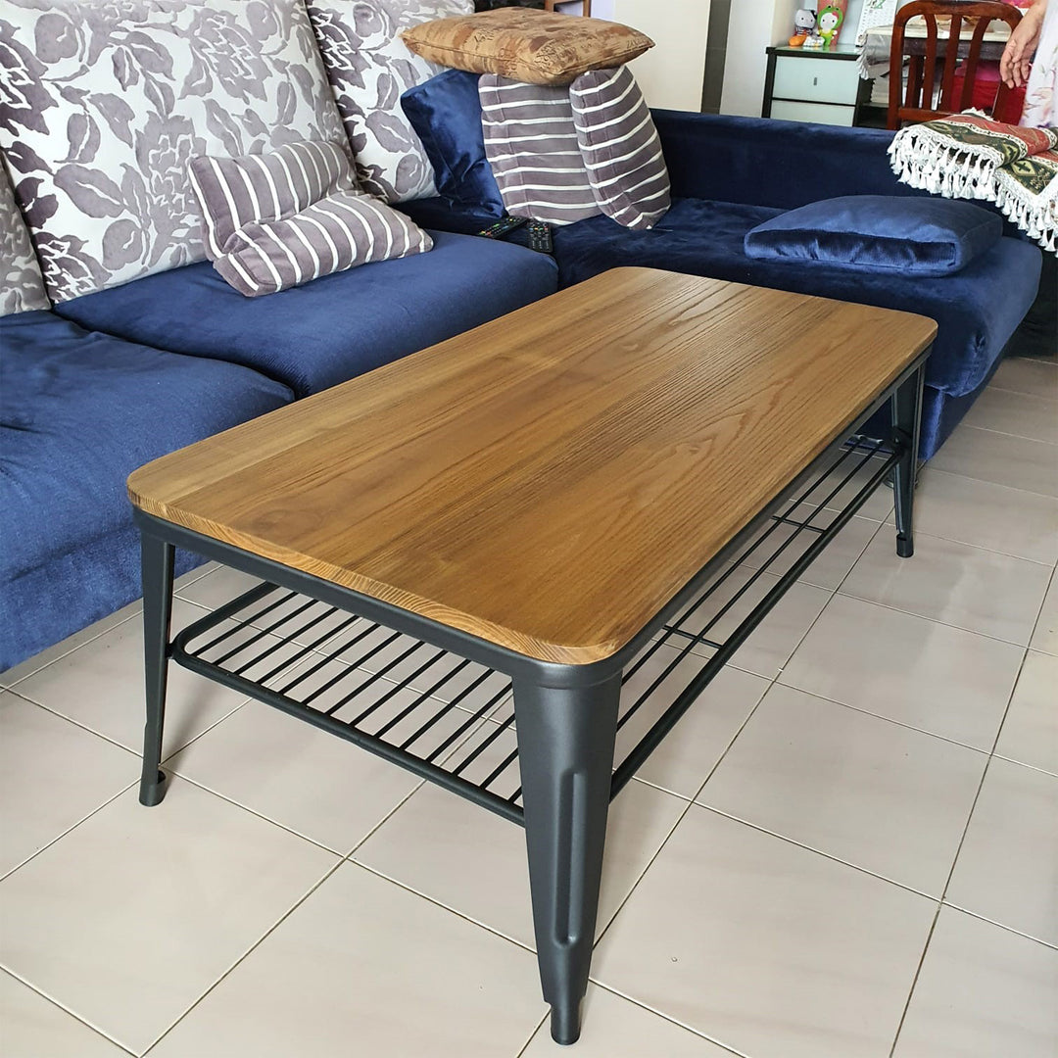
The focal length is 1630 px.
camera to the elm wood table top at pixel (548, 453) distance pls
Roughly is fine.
214 centimetres

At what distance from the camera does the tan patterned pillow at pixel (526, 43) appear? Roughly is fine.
322 centimetres

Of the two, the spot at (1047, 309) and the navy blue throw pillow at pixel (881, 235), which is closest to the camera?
the navy blue throw pillow at pixel (881, 235)

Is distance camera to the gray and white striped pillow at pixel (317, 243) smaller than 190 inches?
yes

